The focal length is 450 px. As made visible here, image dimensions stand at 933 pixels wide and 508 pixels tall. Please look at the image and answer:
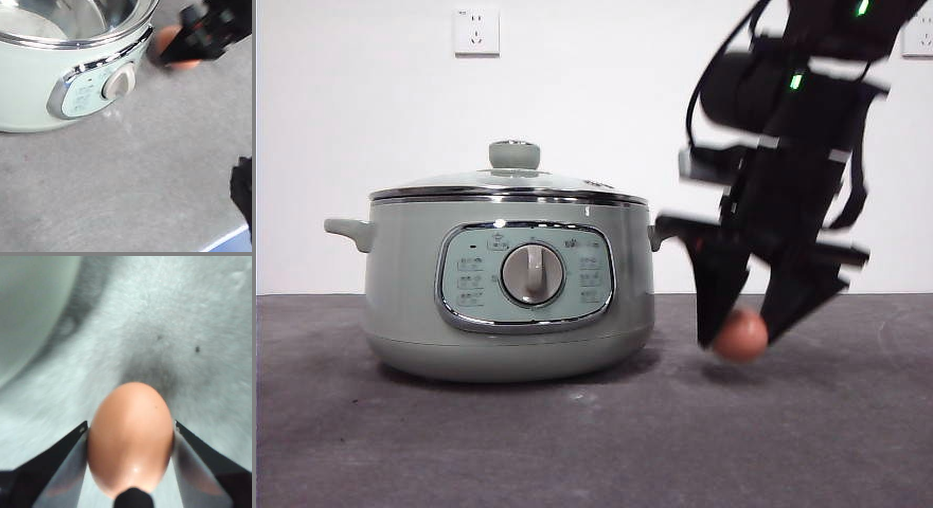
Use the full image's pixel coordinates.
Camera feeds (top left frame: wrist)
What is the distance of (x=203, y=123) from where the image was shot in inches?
20.62

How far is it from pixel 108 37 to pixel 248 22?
0.163 metres

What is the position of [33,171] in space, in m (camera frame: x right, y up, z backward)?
(-0.085, -0.042, -0.414)

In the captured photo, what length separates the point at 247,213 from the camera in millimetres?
131

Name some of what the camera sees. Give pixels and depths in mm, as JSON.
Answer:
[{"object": "egg", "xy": [164, 39], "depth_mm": 530}]

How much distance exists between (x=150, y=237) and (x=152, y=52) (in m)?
0.234

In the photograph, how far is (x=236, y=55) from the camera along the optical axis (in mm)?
612

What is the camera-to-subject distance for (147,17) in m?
0.378

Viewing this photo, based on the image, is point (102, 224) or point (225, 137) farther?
point (225, 137)

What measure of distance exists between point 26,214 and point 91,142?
0.100 m

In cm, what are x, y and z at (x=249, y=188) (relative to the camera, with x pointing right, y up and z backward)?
(3.3, -1.7, -12.8)

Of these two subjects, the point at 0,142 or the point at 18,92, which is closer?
the point at 18,92

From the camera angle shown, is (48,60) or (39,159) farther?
(39,159)

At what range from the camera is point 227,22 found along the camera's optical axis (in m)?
0.448

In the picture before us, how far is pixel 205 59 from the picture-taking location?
19.64 inches

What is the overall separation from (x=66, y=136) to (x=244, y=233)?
0.640 feet

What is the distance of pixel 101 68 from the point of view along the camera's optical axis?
1.180ft

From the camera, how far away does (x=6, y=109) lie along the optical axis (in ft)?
1.226
